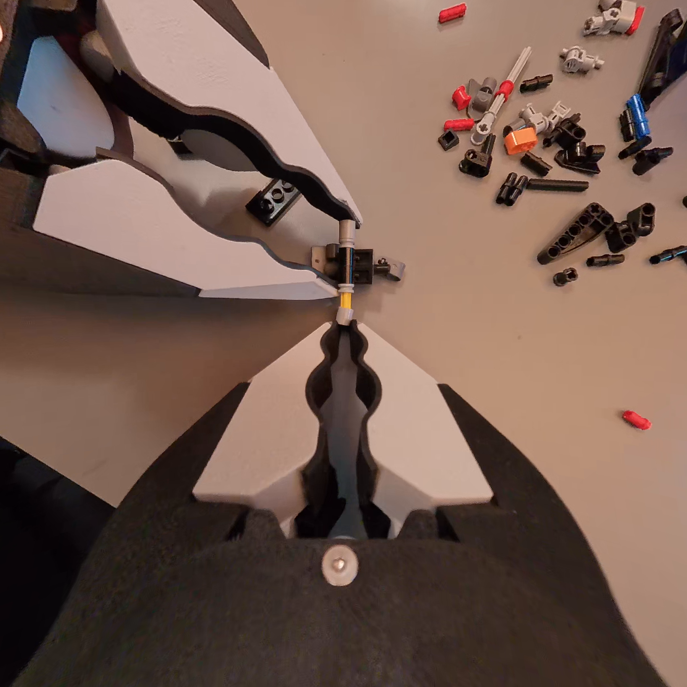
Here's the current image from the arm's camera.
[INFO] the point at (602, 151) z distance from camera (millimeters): 164
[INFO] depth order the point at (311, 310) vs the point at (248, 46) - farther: point at (311, 310)
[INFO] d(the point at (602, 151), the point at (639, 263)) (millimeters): 62
